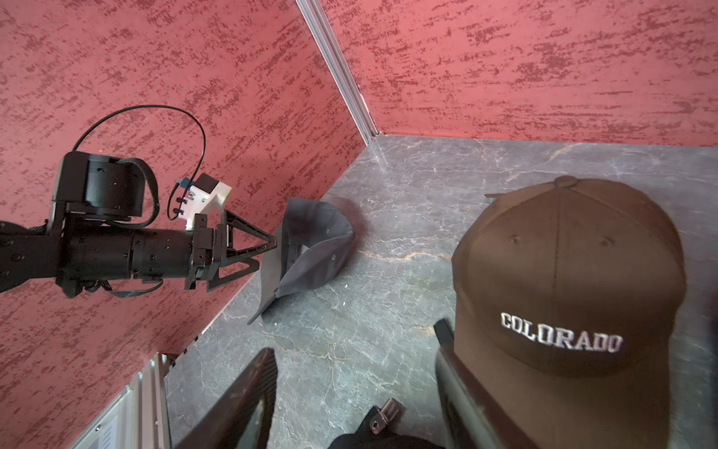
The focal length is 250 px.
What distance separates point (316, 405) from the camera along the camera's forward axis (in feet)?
1.071

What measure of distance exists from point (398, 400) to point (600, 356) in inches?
7.61

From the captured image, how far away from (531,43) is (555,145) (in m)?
0.149

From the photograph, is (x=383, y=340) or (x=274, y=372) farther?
(x=383, y=340)

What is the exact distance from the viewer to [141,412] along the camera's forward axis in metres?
0.466

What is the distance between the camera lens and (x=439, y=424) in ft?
0.849

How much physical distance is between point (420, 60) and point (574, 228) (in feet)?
1.365

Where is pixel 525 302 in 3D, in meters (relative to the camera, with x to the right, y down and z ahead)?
(0.140, 0.063, 0.205)

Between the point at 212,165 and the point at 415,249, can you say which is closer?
the point at 415,249

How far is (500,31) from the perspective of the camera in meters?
0.366

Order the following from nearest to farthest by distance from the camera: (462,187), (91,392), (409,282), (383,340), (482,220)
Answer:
(482,220), (383,340), (409,282), (462,187), (91,392)

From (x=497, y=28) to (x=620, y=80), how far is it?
0.166 m

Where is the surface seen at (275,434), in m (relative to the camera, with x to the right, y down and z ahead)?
(-0.023, 0.059, 0.075)

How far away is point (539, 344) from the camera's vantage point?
0.201 meters

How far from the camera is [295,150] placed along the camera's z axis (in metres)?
0.635

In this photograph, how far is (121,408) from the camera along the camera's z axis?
1.624 feet

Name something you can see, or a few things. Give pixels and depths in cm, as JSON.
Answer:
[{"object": "metal clasp", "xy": [384, 416], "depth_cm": 28.0}, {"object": "brown cap", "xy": [564, 272], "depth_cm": 18.6}, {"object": "grey cap", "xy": [314, 249], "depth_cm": 39.1}]

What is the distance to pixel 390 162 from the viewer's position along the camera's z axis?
587 millimetres
